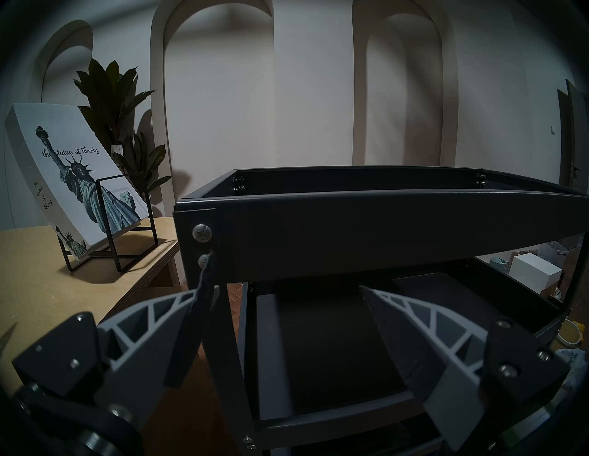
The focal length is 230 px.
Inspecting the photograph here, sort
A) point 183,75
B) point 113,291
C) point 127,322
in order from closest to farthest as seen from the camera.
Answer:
1. point 127,322
2. point 113,291
3. point 183,75

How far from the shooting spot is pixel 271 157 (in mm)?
1608

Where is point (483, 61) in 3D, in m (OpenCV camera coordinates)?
(1.451, -1.247, 1.268)

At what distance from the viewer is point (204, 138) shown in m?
1.549

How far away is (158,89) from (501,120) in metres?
2.544

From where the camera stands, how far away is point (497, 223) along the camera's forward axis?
0.172 m

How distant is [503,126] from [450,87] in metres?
0.544

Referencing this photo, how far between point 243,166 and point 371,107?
1.030 meters

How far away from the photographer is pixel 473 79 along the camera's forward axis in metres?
1.314

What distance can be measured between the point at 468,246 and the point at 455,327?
0.469ft

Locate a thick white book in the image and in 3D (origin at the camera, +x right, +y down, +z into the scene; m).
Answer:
(76,179), at (-0.324, -0.072, 0.282)

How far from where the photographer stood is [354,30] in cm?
138.3

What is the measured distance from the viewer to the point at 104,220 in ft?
0.914

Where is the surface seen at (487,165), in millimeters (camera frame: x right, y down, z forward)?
(1511, -474, 1497)

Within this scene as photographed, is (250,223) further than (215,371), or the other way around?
(215,371)

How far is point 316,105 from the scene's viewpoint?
1.353 m

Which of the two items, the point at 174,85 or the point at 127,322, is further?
the point at 174,85

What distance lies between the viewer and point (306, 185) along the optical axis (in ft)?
1.597

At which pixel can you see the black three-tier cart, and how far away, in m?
(366, 211), 0.149 m
